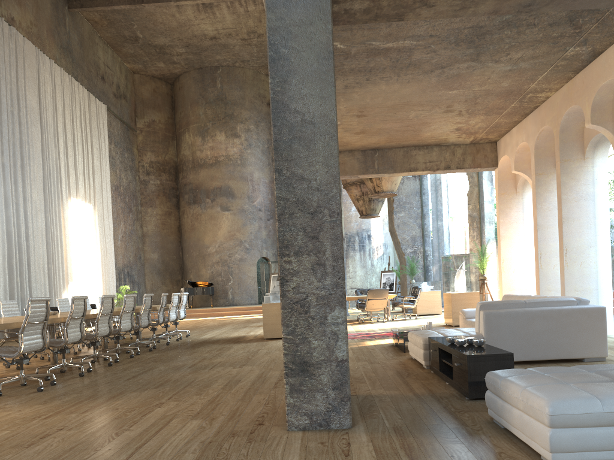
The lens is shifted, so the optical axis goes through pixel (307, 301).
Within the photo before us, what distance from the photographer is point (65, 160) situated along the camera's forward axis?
17.4 meters

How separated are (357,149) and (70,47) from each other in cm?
1325

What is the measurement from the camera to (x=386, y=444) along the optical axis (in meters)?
3.19

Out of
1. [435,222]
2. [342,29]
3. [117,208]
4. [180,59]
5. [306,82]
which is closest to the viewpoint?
[306,82]

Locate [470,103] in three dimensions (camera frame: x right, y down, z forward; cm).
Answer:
(267, -322, 860)

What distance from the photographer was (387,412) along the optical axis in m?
3.99

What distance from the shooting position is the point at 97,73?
20.7 meters

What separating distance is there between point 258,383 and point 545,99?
6.77m

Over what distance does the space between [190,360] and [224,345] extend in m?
2.00

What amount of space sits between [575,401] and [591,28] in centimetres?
553

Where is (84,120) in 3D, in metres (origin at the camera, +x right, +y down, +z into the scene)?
(-7.98, -6.52, 18.94)

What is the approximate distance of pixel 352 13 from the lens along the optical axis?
4429 millimetres

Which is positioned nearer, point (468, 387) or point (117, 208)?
point (468, 387)

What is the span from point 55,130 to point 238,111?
392 inches

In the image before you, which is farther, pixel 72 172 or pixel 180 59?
pixel 180 59

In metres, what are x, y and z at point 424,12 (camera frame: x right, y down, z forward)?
(1.00, -2.45, 4.48)

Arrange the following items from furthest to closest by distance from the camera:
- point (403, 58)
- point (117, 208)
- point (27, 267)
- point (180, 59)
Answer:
point (180, 59)
point (117, 208)
point (27, 267)
point (403, 58)

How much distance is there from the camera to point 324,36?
353cm

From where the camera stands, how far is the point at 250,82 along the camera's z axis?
82.1 feet

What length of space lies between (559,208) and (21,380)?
7.94 meters

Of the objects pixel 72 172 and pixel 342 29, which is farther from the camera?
pixel 72 172

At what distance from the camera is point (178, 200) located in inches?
1045

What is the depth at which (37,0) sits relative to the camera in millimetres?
16427
